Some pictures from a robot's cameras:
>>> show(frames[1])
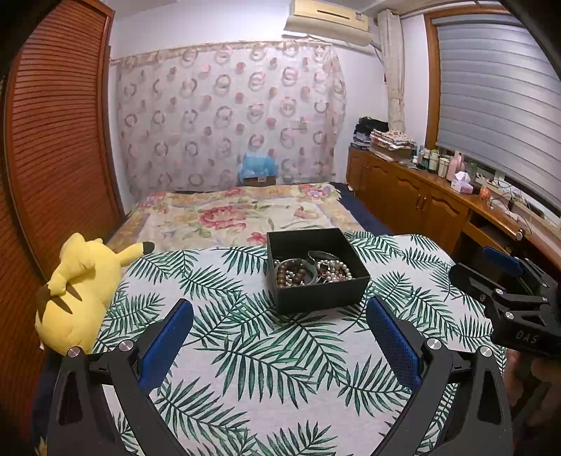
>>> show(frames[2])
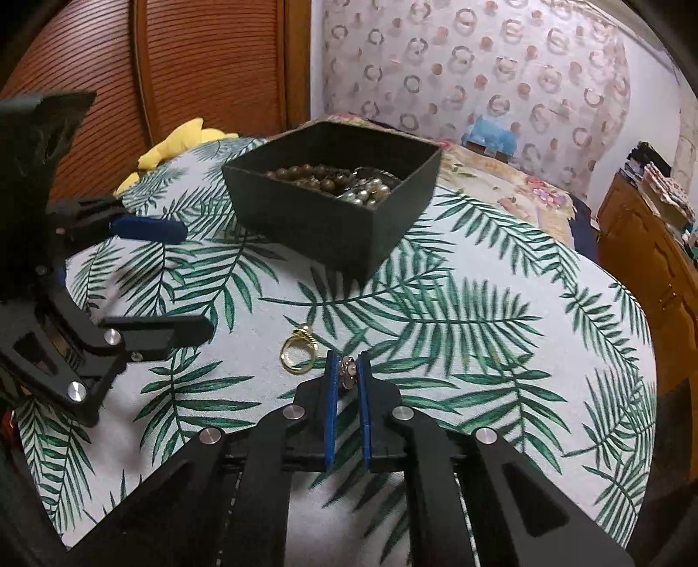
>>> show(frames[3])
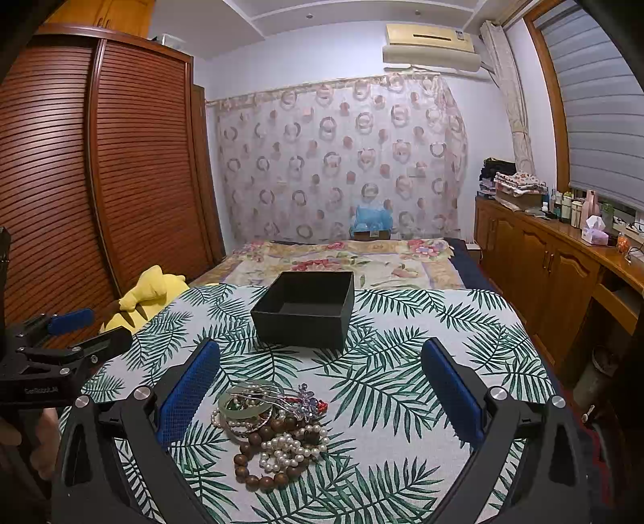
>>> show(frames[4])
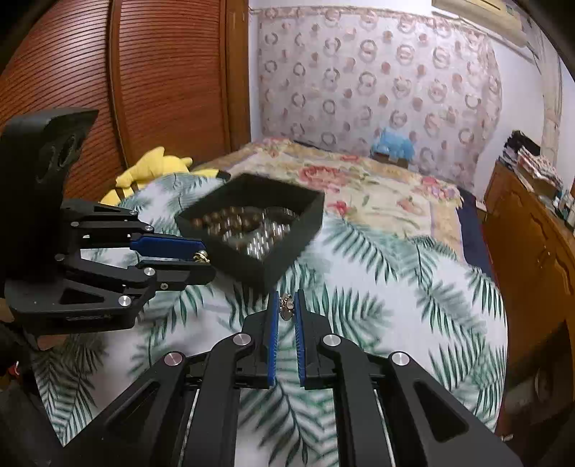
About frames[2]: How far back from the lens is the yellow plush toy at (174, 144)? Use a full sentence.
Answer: Looking through the camera, the yellow plush toy at (174, 144) is about 51.7 centimetres away.
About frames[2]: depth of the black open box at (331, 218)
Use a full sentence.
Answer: Seen from the camera, the black open box at (331, 218) lies at a depth of 14.4 centimetres.
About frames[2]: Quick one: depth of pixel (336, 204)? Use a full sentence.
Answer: Seen from the camera, pixel (336, 204) lies at a depth of 13.5 centimetres.
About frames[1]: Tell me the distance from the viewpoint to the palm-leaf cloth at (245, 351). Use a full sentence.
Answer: The palm-leaf cloth at (245, 351) has a depth from the camera of 23.7 centimetres.
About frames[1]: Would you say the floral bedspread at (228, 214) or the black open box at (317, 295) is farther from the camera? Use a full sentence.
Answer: Between the floral bedspread at (228, 214) and the black open box at (317, 295), the object deeper in the scene is the floral bedspread.
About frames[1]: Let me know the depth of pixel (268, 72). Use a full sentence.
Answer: The distance between the lens and pixel (268, 72) is 159.3 centimetres.
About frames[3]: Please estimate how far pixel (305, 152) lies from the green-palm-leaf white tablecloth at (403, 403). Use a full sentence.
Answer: The segment joining pixel (305, 152) and the green-palm-leaf white tablecloth at (403, 403) has a length of 217.6 centimetres.
